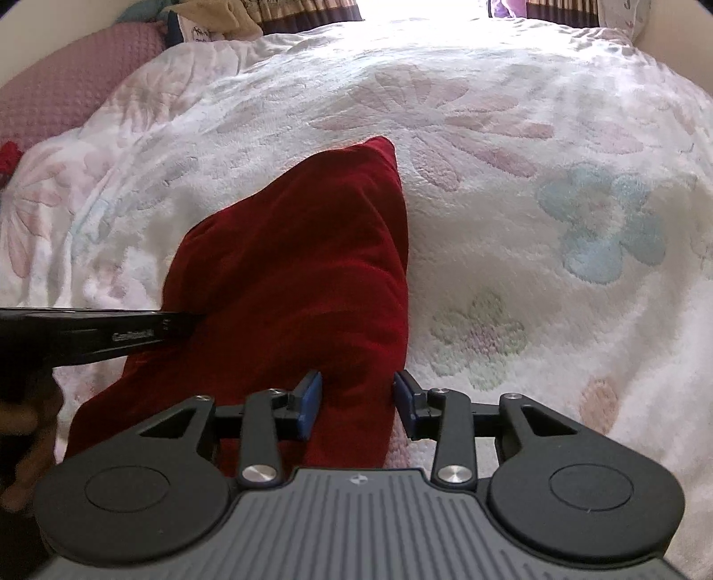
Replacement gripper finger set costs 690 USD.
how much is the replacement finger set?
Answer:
The replacement gripper finger set costs 690 USD.
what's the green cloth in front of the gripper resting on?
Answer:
cloth is red, on a floral blanket
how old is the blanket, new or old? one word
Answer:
Unknown
Assess if the pale fleece blanket at (556, 277) is at a larger distance from the camera than the surface at (288, 26). Return a boolean.
Answer:
False
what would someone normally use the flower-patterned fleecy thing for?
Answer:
keeping warm in bed
